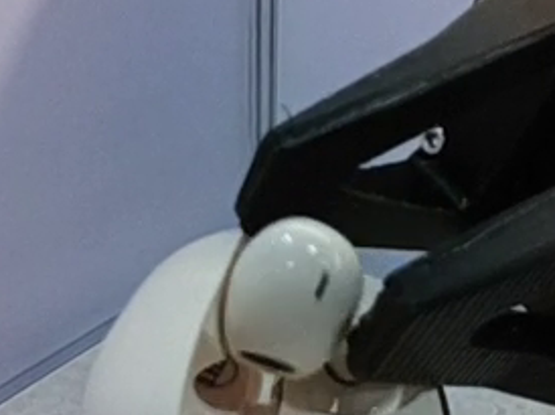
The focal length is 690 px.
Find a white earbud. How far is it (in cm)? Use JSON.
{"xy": [294, 280], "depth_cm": 7.9}
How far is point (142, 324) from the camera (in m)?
0.077
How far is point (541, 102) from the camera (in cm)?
11.8
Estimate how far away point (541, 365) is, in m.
0.106
